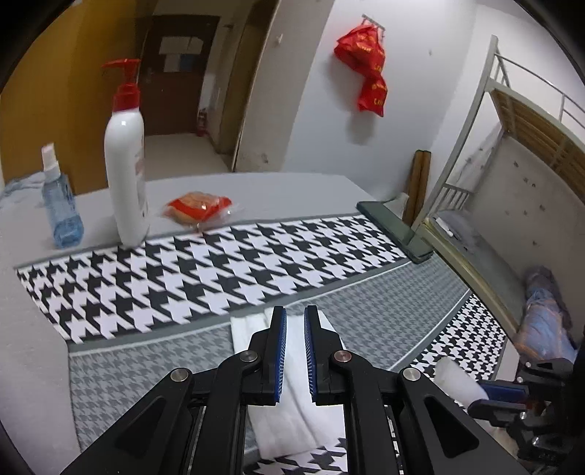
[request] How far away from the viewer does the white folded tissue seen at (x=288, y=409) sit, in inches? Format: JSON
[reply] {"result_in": 5.5}
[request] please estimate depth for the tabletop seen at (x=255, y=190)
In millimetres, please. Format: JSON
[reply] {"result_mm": 367}
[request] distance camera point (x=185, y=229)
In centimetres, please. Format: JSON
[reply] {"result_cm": 25.6}
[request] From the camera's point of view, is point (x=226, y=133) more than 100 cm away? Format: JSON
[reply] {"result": true}
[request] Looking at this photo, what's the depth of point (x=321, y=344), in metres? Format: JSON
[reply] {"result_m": 0.086}
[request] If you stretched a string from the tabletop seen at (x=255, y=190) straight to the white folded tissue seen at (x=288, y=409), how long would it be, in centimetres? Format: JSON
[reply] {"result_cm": 32.5}
